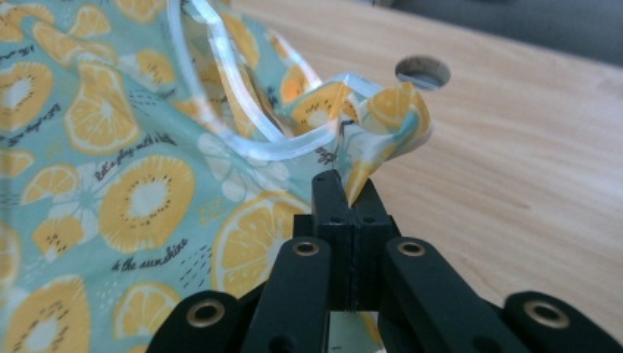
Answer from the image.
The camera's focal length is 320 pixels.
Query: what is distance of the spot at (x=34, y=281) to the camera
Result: 187 mm
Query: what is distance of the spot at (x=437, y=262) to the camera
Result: 66 mm
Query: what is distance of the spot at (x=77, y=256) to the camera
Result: 194 mm
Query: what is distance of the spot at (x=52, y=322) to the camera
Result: 174 mm
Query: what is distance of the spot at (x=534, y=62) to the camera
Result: 288 mm
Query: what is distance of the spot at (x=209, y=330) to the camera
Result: 52 mm
